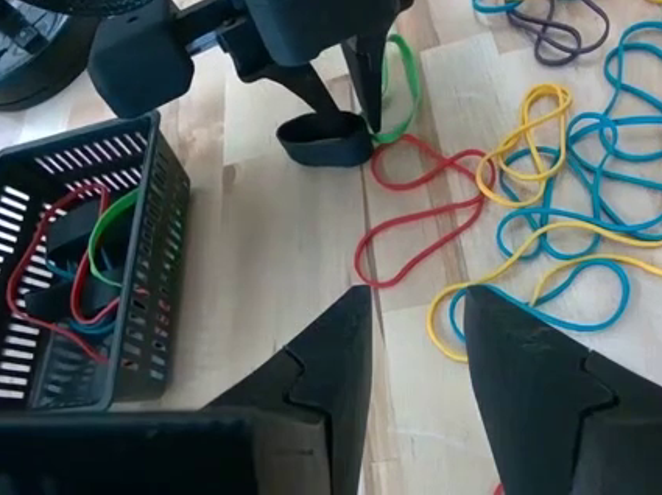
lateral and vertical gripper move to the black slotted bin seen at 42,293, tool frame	188 millimeters left, then 73 millimeters down
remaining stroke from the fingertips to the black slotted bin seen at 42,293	141 millimeters
